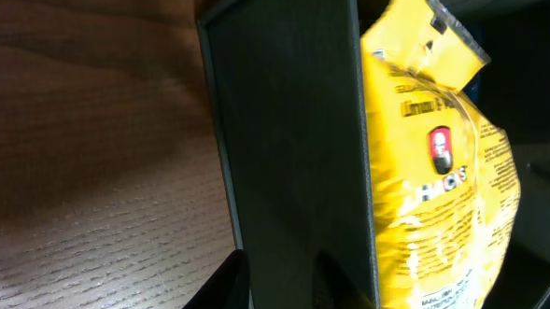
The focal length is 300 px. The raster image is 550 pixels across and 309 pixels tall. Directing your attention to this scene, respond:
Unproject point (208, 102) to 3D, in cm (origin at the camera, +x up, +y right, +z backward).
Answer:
(2.3, -3.0, -13.7)

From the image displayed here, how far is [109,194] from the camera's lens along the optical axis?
0.385 ft

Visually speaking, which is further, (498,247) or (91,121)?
(498,247)

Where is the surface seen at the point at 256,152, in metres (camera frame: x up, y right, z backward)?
(0.001, -0.007, -0.117)

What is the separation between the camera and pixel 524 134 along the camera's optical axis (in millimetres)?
196

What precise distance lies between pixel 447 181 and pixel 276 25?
0.262 ft

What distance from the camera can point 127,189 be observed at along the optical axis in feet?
0.397

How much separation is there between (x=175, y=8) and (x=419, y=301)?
14.7 cm

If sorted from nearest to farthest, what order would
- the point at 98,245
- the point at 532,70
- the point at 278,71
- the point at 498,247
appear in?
1. the point at 278,71
2. the point at 98,245
3. the point at 498,247
4. the point at 532,70

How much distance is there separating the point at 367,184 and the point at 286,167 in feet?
0.108

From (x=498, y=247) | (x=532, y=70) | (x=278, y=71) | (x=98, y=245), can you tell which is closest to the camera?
(x=278, y=71)

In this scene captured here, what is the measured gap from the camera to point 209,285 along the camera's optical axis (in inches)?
2.72

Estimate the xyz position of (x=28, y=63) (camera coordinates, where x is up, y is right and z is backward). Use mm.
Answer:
(30, -82, -101)

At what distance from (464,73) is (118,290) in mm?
184

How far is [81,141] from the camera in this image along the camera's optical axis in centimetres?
11.1

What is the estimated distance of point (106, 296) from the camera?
12.0 centimetres

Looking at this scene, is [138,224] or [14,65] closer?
[14,65]

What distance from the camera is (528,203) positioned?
0.209 meters

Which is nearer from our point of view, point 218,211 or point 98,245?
point 98,245

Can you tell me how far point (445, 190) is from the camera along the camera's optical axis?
0.351 feet

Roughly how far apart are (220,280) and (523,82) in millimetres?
233

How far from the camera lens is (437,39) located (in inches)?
4.88

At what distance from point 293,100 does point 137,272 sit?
97mm
